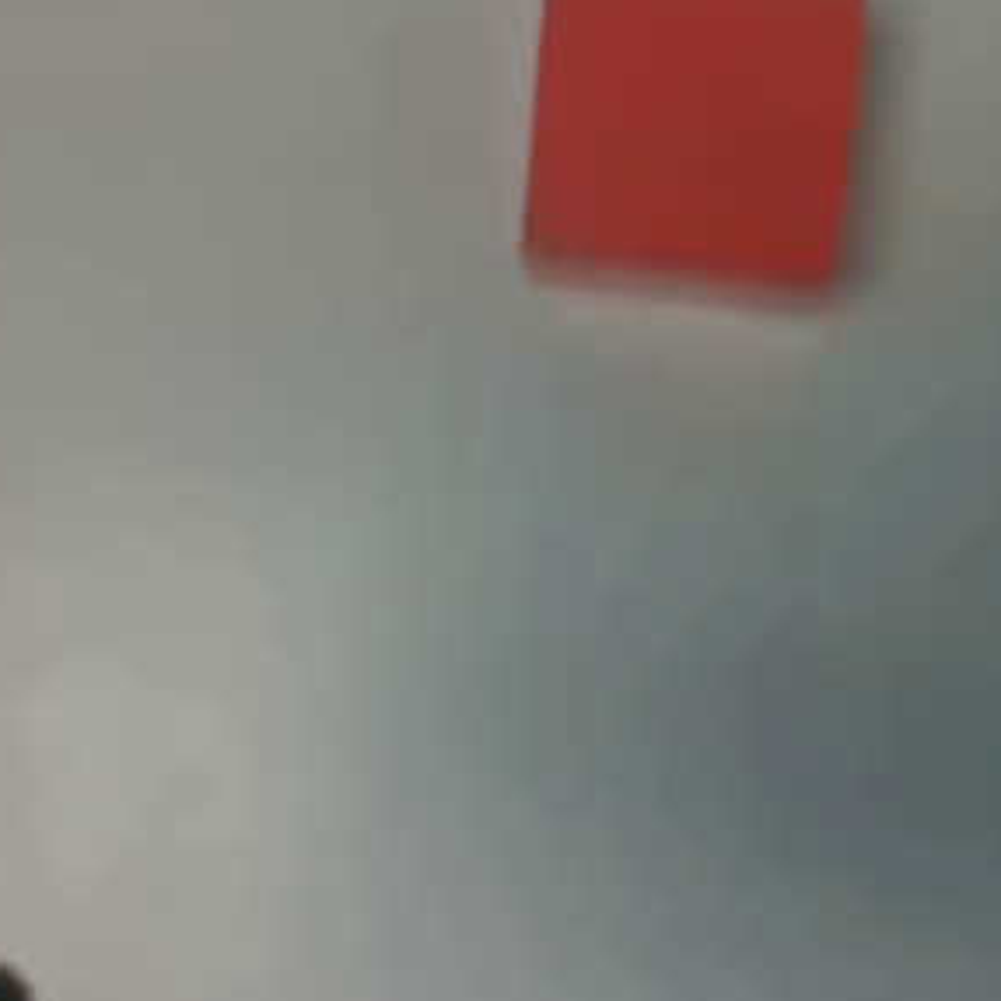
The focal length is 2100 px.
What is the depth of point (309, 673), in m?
0.30
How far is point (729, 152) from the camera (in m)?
0.27
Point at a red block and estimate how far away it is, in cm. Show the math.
Location: (698, 64)
Endpoints: (539, 91), (856, 123)
Span in pixels = √((856 − 539)² + (123 − 91)²) = 319 px
Actual span ≈ 4.0 cm
Distance = focal length × actual span ÷ span in pixels = 2100 × 4.0 ÷ 319 = 26.3 cm
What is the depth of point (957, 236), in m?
0.31
